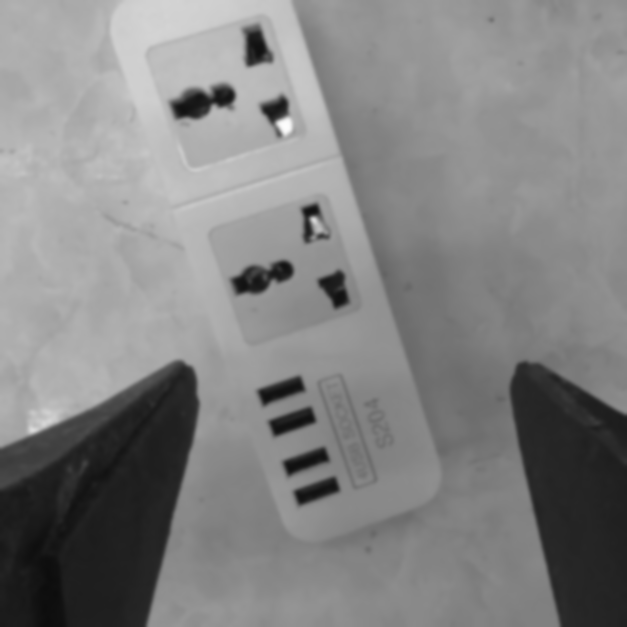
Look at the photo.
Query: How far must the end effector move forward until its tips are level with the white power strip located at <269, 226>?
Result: 4 cm
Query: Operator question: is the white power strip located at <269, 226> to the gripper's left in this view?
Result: yes
